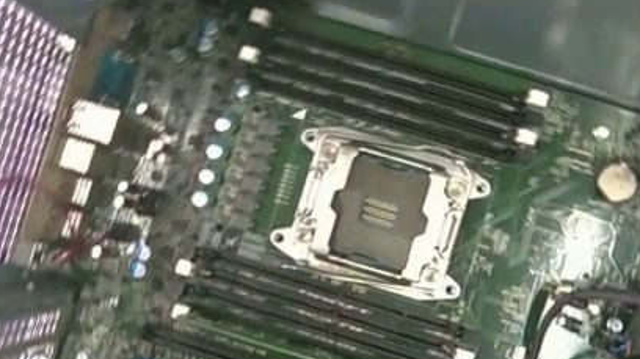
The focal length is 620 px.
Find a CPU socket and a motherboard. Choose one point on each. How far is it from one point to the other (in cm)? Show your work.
CPU socket: pixel (380, 210), depth ≈ 32.4 cm
Motherboard: pixel (331, 212), depth ≈ 32.0 cm
Gap in the image plane ≈ 2.5 cm
Depth gap = 32.4 - 32.0 = 0.4 cm
Total distance = sqrt(gap in the image plane^2 + depth gap^2) = sqrt(2.5^2 + 0.4^2) = 2.5 cm
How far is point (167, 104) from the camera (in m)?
0.332
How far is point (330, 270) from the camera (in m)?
0.325
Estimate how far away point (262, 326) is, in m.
0.326
